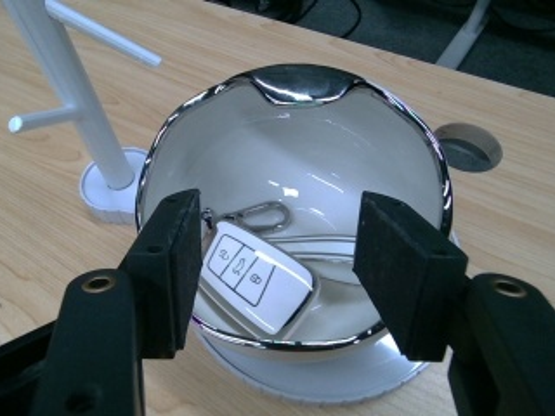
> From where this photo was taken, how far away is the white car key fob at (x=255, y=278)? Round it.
Roughly 18cm.
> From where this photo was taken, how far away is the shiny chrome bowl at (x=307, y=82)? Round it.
Roughly 15cm.
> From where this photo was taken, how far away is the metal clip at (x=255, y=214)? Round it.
Roughly 22cm.
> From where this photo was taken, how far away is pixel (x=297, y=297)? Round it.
Roughly 17cm.
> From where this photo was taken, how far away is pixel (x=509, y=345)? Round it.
Roughly 6cm.
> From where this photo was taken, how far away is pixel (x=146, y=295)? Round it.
Roughly 7cm.
